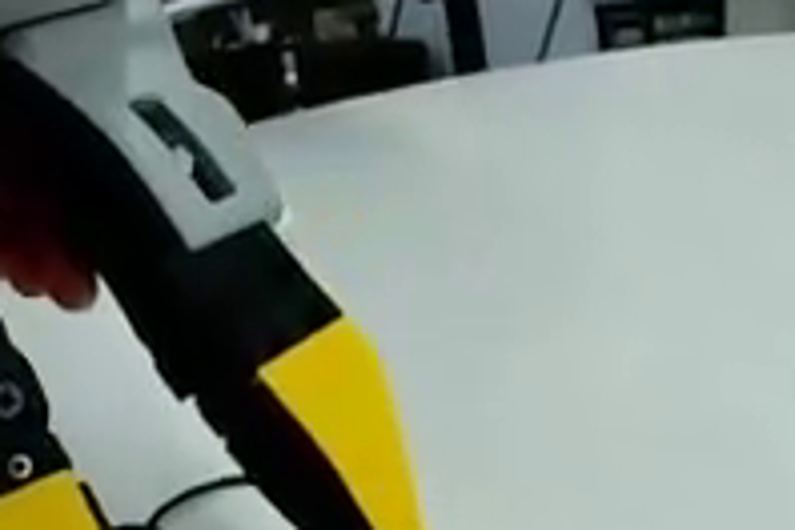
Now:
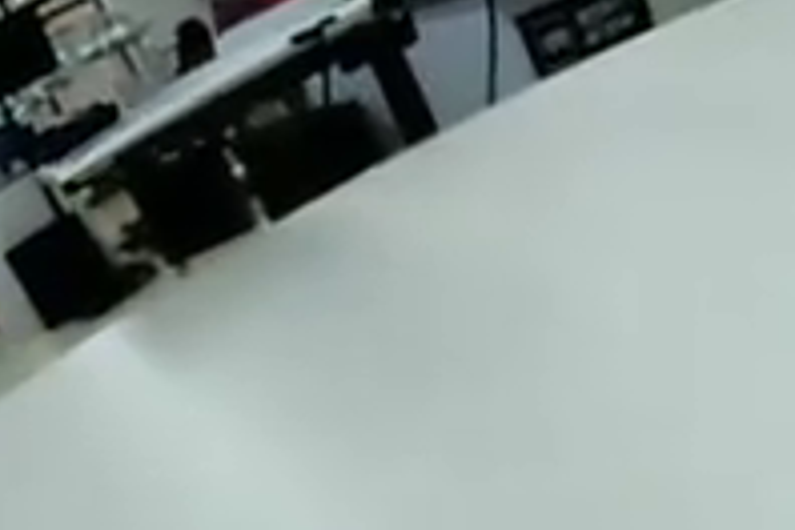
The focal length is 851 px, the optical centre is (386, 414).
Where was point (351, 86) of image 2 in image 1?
[420, 17]
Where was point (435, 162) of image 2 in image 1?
[493, 93]
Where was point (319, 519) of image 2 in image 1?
hidden
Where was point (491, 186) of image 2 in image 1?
[514, 121]
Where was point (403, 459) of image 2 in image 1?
[375, 280]
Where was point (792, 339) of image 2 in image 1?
[708, 271]
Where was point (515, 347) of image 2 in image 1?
[489, 229]
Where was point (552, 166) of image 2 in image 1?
[570, 119]
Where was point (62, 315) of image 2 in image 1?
hidden
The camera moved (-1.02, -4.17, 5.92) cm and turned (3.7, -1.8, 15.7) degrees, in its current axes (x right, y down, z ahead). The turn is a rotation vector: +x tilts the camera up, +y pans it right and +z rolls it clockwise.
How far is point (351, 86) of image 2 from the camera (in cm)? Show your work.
In image 1: (420, 17)
Lens distortion: too large to triangulate
Depth ≈ 220.0 cm
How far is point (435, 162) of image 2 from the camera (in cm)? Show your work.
In image 1: (493, 93)
Lens distortion: too large to triangulate
Depth ≈ 53.4 cm
